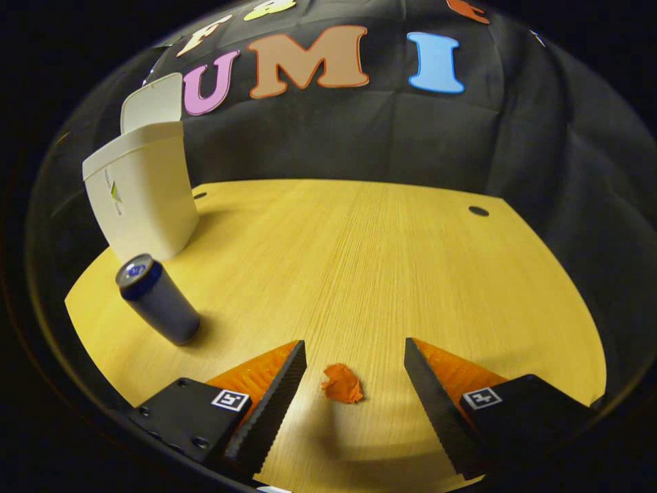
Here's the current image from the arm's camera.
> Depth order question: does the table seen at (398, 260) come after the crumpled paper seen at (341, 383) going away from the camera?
Yes
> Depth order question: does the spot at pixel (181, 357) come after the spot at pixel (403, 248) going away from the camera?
No
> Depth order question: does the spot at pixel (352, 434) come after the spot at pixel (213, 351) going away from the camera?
No
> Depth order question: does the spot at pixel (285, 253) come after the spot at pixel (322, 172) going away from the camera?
No
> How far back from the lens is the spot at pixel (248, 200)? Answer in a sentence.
The camera is 21.9 inches from the spot at pixel (248, 200).
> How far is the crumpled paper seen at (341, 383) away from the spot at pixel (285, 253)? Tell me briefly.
Just about 9.1 inches.
